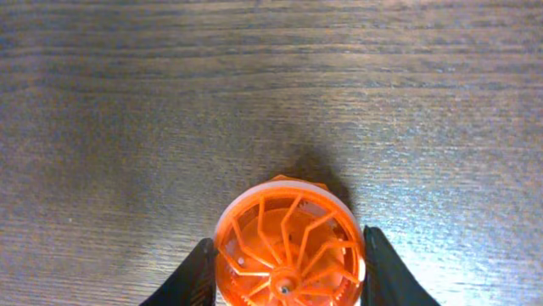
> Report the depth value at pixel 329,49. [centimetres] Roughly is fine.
11 cm.
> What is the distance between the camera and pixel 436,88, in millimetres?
102 mm.
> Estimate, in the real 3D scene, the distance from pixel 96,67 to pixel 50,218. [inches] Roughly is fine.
3 in.
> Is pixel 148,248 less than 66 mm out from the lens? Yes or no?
No.
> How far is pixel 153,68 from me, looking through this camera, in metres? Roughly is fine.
0.11 m.
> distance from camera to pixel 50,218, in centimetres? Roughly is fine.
12 cm.
